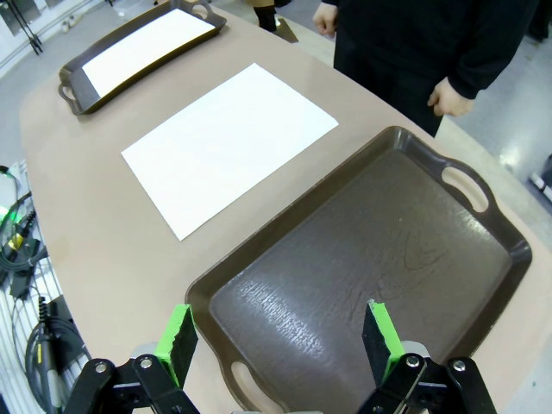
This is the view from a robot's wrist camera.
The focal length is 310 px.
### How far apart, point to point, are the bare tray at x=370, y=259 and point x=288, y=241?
4.1 in

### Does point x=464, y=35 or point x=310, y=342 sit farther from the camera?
Point x=464, y=35

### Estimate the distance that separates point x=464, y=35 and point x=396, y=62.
6.8 in

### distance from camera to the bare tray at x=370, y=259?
14.4 in

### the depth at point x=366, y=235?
14.9 in

